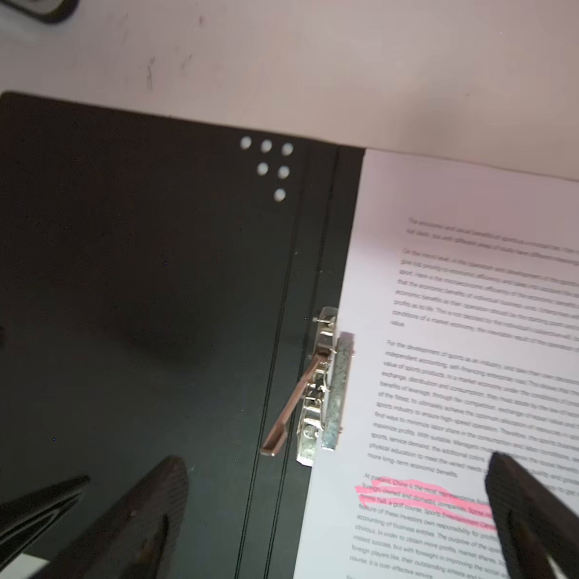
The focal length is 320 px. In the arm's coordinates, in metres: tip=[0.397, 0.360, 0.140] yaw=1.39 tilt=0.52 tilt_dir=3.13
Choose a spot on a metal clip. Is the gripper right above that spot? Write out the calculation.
Metal clip: pixel (323, 391)
Going straight down, the gripper lands at: (348, 376)
Gap right in the picture ≈ -0.017 m
Gap up in the picture ≈ -0.010 m
Picture right, in the arm's axes = (cos(yaw), sin(yaw)) = (cos(1.39), sin(1.39)) = (0.180, 0.984)
Picture up, in the arm's axes = (-sin(yaw), cos(yaw)) = (-0.984, 0.180)
Move = gap right × picture right + gap up × picture up = -0.017 × (0.180, 0.984) + (-0.010) × (-0.984, 0.180) = (0.007, -0.019) m
Target = tip + move = (0.397, 0.360) + (0.007, -0.019) = (0.404, 0.341) m
Length of the move = √(0.007² + (-0.019)²) = 0.02025 m
Lined up (within 0.02 m)? 0.02025 ≥ 0.02, so no
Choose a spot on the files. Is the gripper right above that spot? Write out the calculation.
Files: pixel (513, 326)
Going straight down, the gripper lands at: (348, 376)
Gap right in the picture ≈ 0.110 m
Gap up in the picture ≈ 0.031 m
Picture right, in the arm's axes = (cos(yaw), sin(yaw)) = (cos(1.39), sin(1.39)) = (0.180, 0.984)
Picture up, in the arm's axes = (-sin(yaw), cos(yaw)) = (-0.984, 0.180)
Move = gap right × picture right + gap up × picture up = 0.110 × (0.180, 0.984) + 0.031 × (-0.984, 0.180) = (-0.011, 0.114) m
Target = tip + move = (0.397, 0.360) + (-0.011, 0.114) = (0.386, 0.474) m
Length of the move = √((-0.011)² + 0.114²) = 0.115 m
Lined up (within 0.02 m)? 0.115 ≥ 0.02, so no
